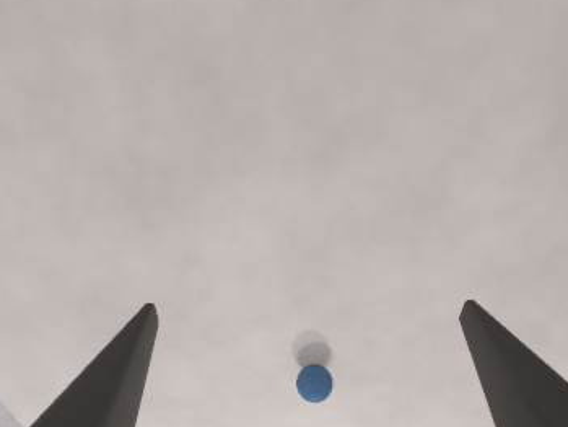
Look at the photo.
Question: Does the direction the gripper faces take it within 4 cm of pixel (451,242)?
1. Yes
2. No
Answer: 2

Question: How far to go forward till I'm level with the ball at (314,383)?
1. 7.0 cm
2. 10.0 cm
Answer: 1

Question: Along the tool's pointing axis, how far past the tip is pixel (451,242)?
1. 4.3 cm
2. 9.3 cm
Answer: 2

